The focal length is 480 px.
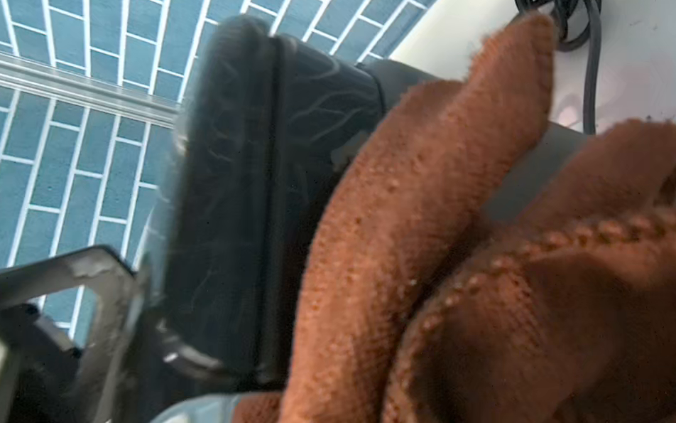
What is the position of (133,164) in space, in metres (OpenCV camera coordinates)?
(-0.306, -0.066, 0.890)

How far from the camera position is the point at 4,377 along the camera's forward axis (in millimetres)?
145

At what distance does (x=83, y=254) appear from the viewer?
0.586 ft

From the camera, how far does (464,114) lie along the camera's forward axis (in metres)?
0.07

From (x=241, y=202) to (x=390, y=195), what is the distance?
3.4 cm

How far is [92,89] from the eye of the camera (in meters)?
0.89

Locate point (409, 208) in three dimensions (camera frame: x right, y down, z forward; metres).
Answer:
(0.011, 0.000, 0.069)

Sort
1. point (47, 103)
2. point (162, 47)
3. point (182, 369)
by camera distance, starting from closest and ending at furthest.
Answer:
point (182, 369) → point (162, 47) → point (47, 103)

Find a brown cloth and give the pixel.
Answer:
(524, 341)

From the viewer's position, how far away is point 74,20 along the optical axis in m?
0.76

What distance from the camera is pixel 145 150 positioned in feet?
2.96

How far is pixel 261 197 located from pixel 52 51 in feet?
2.79

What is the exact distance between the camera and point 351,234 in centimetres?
7.4

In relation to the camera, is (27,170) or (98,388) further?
(27,170)

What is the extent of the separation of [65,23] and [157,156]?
0.21m

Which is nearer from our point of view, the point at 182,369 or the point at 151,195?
the point at 182,369

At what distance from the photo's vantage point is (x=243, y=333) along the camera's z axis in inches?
3.45
